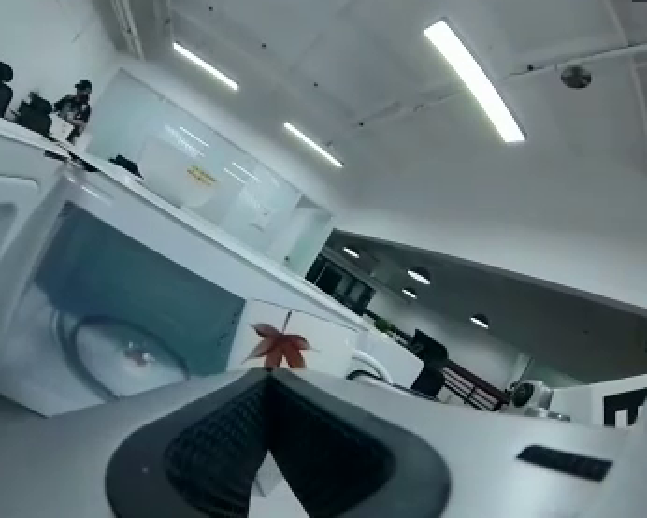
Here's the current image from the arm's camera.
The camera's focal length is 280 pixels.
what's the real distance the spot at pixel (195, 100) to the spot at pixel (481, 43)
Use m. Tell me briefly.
Close to 4.83 meters.

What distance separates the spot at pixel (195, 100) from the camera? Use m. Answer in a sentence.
The spot at pixel (195, 100) sits about 4.60 meters away.

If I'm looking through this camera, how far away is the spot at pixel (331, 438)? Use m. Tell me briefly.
Maybe 0.08 meters.

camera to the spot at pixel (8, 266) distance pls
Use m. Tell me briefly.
Somewhere near 0.12 meters.

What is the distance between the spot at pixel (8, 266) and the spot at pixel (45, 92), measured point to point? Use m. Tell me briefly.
Approximately 4.83 meters.

